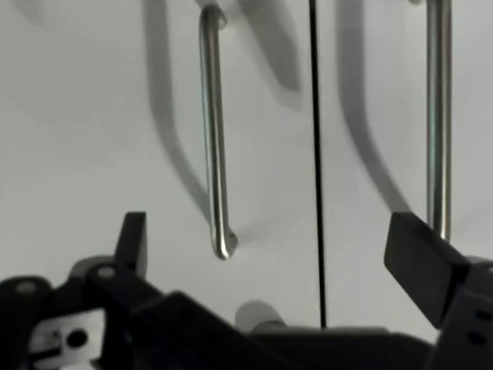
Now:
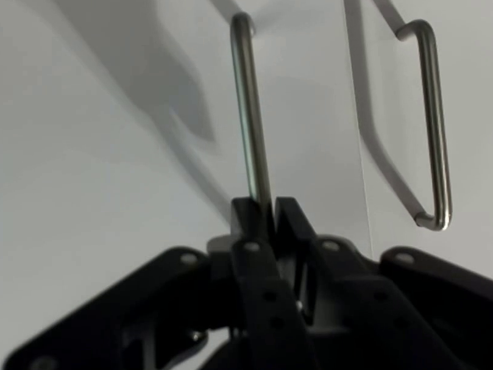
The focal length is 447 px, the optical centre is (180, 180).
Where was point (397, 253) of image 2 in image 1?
on the gripper
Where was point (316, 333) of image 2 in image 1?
on the gripper
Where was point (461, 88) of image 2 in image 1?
[487, 71]
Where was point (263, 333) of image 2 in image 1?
on the gripper
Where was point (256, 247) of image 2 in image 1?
on the gripper
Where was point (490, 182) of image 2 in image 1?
out of view
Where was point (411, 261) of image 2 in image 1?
on the gripper
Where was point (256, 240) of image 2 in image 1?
on the gripper
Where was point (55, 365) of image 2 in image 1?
on the gripper
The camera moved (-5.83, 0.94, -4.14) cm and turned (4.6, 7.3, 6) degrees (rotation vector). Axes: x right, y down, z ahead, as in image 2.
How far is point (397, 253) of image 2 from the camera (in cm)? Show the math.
In image 1: it moves with the camera, so can't triangulate
Depth by eye ≈ 12.3 cm
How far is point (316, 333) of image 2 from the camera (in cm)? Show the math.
In image 1: it moves with the camera, so can't triangulate
Depth by eye ≈ 9.5 cm
